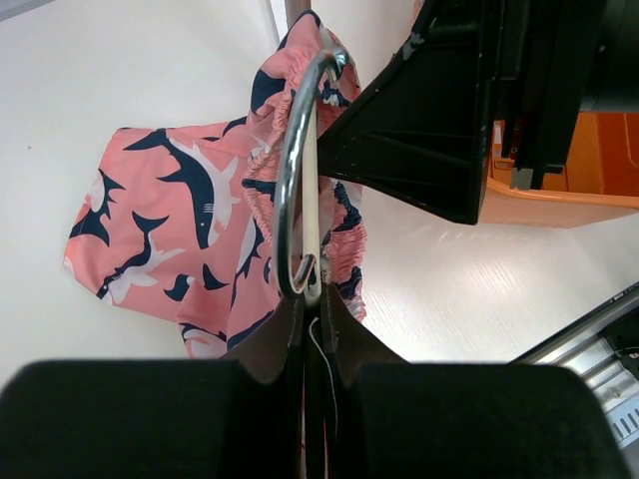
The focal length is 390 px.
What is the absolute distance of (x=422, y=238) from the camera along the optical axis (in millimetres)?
477

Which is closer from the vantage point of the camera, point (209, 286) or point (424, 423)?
point (424, 423)

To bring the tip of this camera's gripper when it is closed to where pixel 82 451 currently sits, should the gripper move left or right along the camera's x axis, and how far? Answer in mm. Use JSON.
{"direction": "left", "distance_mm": 16}

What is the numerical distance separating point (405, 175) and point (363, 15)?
1.557 ft

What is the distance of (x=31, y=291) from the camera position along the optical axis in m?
0.449

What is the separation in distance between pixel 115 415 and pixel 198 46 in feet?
1.892

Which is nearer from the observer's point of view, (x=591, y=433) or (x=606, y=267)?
(x=591, y=433)

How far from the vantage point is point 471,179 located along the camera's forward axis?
0.135 meters

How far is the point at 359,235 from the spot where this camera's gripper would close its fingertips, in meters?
0.043

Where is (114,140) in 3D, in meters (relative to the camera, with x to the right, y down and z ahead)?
(-0.249, -0.124, 0.465)

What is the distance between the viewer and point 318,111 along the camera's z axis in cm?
17.0

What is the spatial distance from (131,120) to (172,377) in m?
0.541

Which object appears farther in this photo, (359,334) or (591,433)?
(359,334)

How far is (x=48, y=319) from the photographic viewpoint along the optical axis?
44.3cm

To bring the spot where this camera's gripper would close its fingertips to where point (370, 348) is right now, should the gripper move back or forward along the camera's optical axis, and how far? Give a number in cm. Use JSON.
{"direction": "back", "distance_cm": 6.6}

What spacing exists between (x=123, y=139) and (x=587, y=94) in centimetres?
48.1

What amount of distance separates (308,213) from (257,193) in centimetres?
5.0

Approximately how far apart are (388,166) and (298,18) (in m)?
0.087

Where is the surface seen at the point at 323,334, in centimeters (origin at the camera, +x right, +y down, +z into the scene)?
(0.1, 2.2, 9.3)

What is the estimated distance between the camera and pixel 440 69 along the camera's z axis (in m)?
0.121

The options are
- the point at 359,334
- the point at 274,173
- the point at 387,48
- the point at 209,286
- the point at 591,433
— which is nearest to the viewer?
the point at 591,433

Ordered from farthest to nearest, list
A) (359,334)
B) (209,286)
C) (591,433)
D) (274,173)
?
(209,286), (274,173), (359,334), (591,433)

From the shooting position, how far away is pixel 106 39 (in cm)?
51.2

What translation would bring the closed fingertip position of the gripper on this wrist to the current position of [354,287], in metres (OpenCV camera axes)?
(0.017, 0.001, 0.027)

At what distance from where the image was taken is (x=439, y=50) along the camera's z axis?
0.117 metres

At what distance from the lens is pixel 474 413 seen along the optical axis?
31 millimetres

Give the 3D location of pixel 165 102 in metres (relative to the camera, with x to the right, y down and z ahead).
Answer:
(-0.201, -0.182, 0.498)
